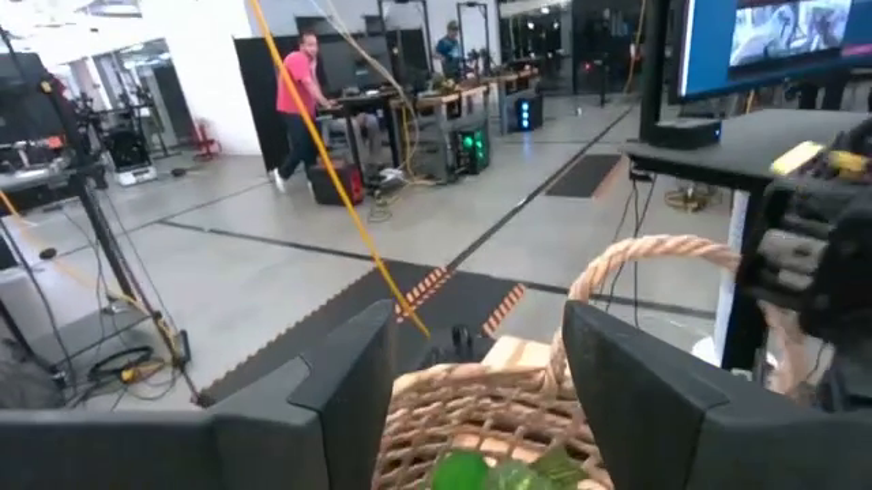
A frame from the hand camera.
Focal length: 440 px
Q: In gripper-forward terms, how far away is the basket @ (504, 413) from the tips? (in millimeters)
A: 136 mm
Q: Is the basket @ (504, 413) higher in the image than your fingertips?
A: no
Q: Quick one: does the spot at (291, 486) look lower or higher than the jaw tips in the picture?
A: lower
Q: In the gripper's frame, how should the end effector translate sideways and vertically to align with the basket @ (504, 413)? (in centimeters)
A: right: 3.2 cm, then down: 14.2 cm
